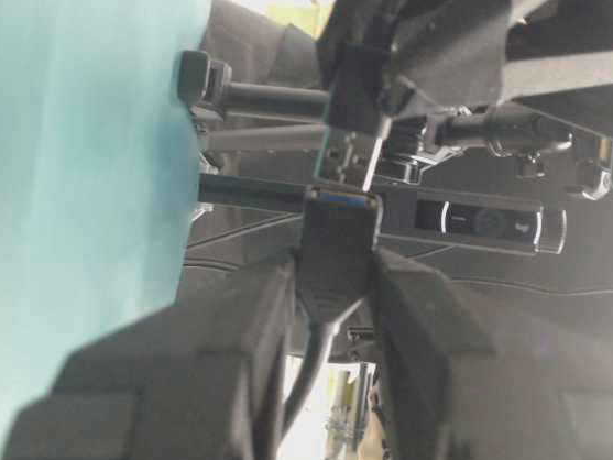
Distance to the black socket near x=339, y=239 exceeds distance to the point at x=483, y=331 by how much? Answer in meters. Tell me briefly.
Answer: About 0.068 meters further away.
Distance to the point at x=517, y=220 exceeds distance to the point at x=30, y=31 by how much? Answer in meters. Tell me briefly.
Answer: About 0.142 meters further away.
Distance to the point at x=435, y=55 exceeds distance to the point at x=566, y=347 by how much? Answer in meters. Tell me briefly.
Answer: About 0.059 meters further away.
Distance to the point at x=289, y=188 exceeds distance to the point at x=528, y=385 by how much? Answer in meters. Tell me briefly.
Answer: About 0.400 meters further away.
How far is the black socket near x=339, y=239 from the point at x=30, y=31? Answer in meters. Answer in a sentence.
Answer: The distance is about 0.214 meters.
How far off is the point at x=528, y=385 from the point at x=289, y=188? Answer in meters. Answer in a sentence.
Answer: That's roughly 0.404 meters.
